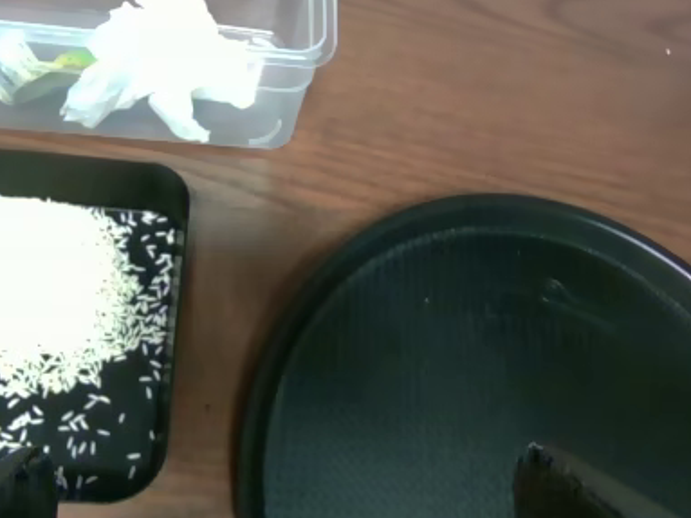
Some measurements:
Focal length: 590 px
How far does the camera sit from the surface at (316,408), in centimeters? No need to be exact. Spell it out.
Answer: thirty-three centimetres
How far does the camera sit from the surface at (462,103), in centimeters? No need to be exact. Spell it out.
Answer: forty-seven centimetres
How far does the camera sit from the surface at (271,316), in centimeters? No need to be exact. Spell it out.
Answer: thirty-five centimetres
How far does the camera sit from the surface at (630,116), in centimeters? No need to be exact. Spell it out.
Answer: fifty centimetres
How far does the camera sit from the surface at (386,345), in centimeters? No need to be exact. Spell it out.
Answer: thirty-six centimetres
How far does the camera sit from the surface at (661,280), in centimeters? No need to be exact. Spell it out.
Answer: forty-two centimetres
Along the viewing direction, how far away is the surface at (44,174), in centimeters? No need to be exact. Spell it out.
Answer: thirty-three centimetres
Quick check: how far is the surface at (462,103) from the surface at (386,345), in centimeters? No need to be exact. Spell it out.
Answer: twenty-one centimetres
